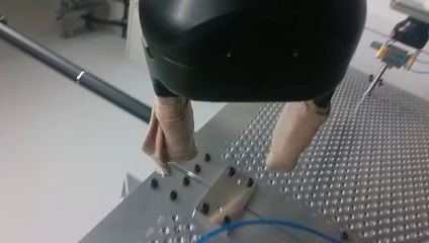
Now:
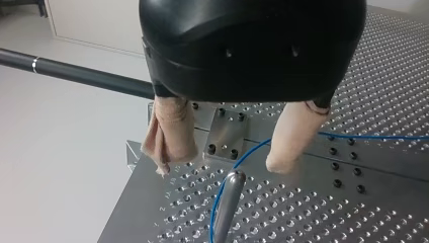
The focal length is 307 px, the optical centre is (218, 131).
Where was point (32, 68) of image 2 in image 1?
[76, 80]
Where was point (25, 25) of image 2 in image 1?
[105, 42]
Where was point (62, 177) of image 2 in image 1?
[83, 186]
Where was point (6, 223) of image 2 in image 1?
[17, 213]
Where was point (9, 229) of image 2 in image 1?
[17, 220]
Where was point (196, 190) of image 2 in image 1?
out of view
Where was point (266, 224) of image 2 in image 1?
out of view
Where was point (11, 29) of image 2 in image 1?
[92, 42]
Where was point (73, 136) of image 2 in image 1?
[108, 150]
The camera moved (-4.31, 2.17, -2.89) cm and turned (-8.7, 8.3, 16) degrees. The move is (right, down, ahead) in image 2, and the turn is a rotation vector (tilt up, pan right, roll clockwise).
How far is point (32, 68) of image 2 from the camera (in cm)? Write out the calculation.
Same point in image 1: (76, 80)
Lens distortion: small
With the camera's turn undone = (76, 80) rotated by (8.7, -8.3, -16) degrees = (-4, 78)
Parallax in x = -4 - 32 = -36 px
Pixels from centre = -4 - 218 = -222 px
Depth = (focal length * move right - pixels from centre * move ahead) / parallax = (307 * (-4.31) - (-222) * (-2.89)) / (-36) = (-1323.17 - 641.58) / (-36) = -1964.75 / (-36) = 54.6 cm
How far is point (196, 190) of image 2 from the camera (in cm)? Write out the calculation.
Same point in image 1: out of view, so can't triangulate
Depth: about 36.5 cm
